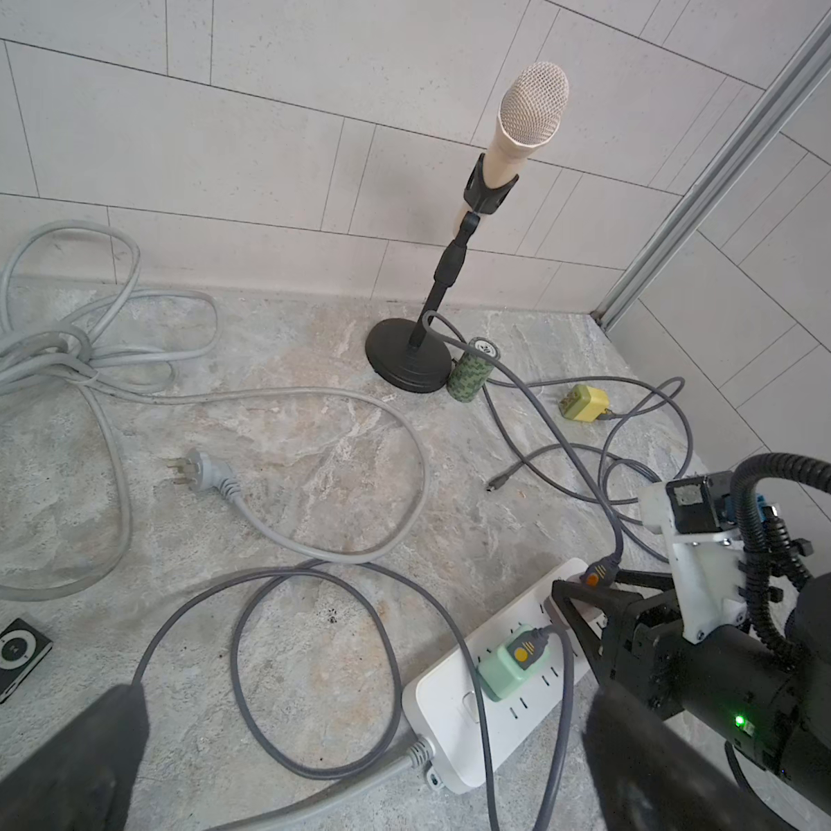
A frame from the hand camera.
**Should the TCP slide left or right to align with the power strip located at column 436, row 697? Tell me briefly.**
Right, judging by the image.

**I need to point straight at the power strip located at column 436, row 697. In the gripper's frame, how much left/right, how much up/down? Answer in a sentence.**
The gripper should go 5.2 centimeters right and 21.8 centimeters down.

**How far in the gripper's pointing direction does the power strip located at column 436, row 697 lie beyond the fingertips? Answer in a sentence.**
I'd say 15.5 centimeters.

